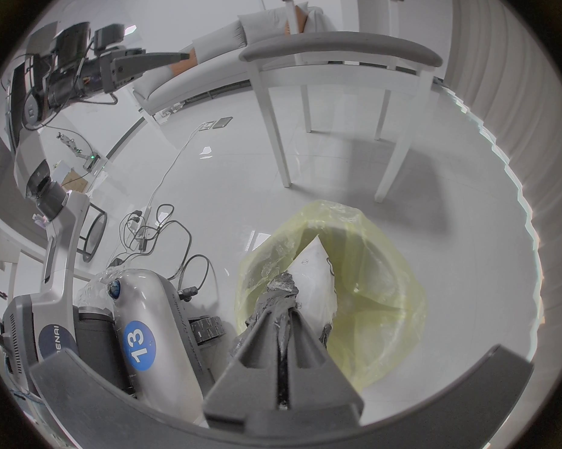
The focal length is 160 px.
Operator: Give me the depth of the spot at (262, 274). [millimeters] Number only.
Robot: 212
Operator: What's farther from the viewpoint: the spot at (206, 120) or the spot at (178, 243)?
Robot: spot at (206, 120)
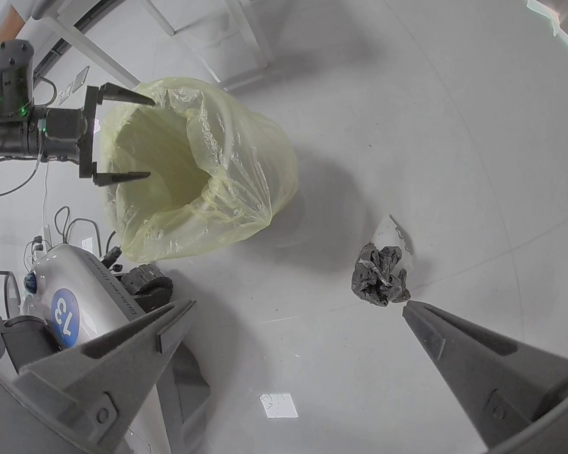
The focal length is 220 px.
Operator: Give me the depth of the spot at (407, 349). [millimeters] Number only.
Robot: 382
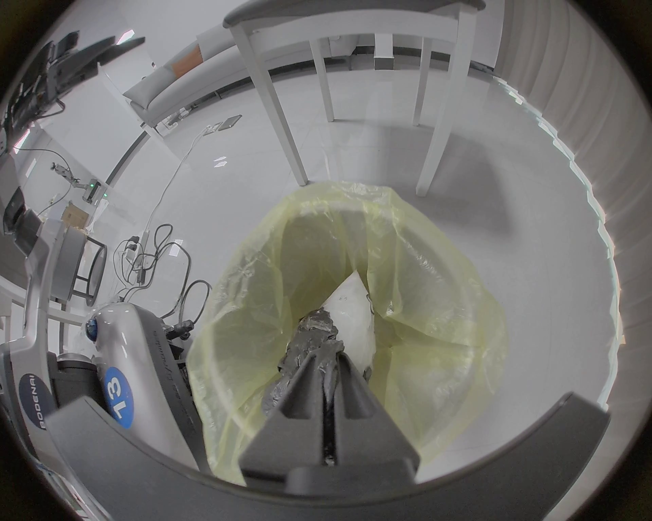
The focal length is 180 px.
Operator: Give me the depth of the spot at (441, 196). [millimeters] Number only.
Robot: 401
